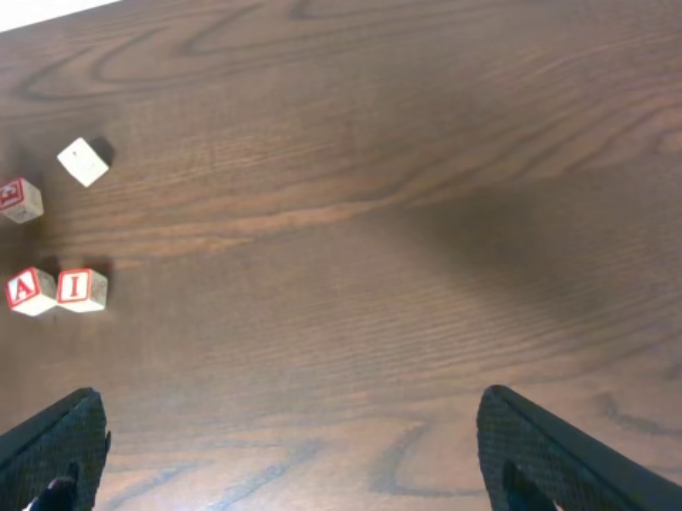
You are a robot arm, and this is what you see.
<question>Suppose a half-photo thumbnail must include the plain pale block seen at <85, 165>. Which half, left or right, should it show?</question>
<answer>left</answer>
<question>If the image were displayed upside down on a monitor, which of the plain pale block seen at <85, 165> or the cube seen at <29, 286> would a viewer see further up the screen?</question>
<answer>the cube</answer>
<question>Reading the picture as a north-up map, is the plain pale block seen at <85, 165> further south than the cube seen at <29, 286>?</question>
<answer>no</answer>
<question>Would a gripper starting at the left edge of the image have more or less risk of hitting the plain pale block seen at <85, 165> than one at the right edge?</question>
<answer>more</answer>
